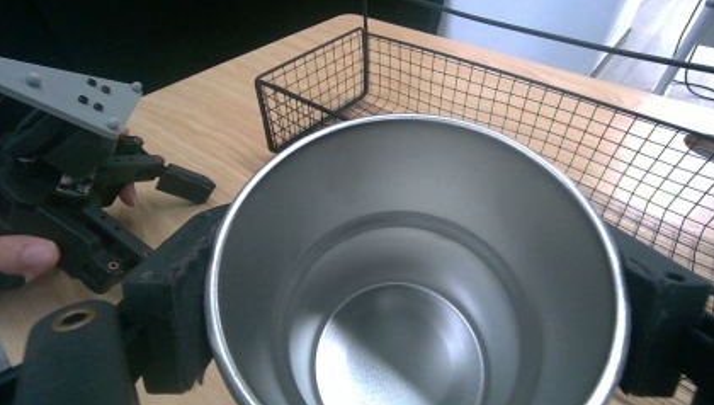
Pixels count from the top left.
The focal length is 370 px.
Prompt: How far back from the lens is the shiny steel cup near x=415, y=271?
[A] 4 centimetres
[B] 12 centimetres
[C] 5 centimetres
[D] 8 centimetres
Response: B

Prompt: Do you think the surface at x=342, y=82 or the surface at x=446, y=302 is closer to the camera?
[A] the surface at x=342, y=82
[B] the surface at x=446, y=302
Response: B

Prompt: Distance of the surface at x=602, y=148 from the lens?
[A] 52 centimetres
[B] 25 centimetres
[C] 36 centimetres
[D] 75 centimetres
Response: C

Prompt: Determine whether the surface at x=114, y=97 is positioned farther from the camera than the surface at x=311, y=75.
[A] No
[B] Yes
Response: A

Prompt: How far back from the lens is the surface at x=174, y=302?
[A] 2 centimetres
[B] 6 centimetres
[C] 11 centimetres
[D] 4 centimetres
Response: B

